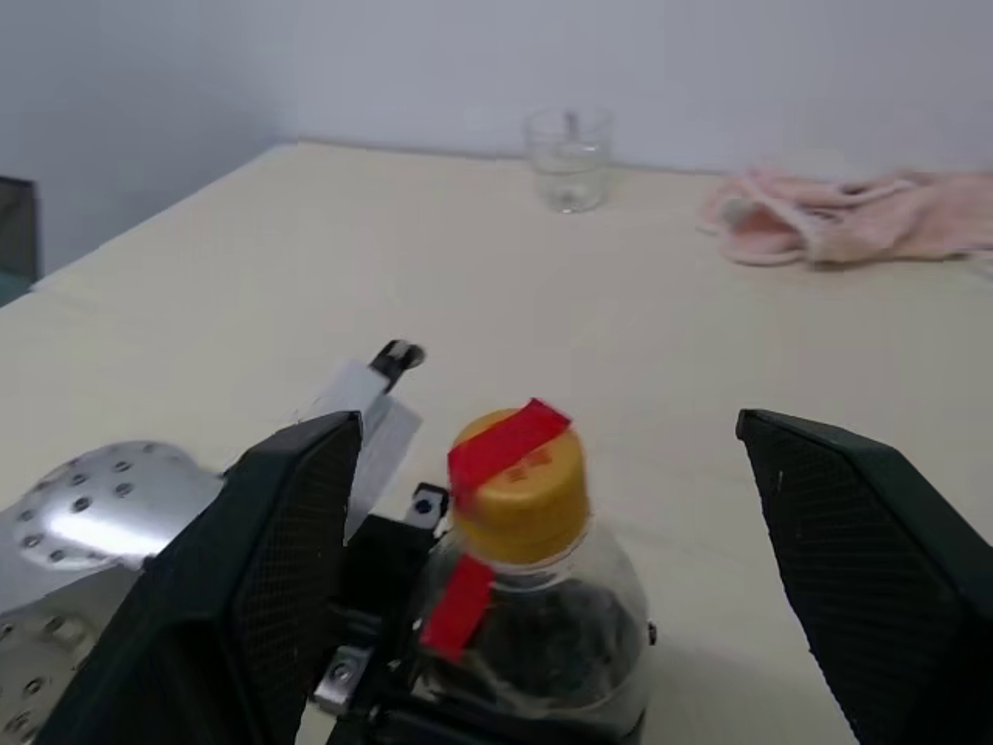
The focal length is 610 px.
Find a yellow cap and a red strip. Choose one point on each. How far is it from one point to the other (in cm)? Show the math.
Yellow cap: at (525, 516), depth ~ 12.1 cm
Red strip: at (487, 453), depth ~ 12.7 cm
Difference in the image plane ~ 1.4 cm
Depth difference = 12.7 - 12.1 = 0.6 cm
Total distance = sqrt(difference in the image plane**2 + depth difference**2) = sqrt(1.4**2 + 0.6**2) = 1.5 cm
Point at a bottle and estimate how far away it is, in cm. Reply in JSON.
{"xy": [556, 647], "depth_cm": 14.8}
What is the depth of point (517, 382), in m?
0.415
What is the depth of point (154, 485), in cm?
18.8
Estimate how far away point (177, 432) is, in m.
0.422
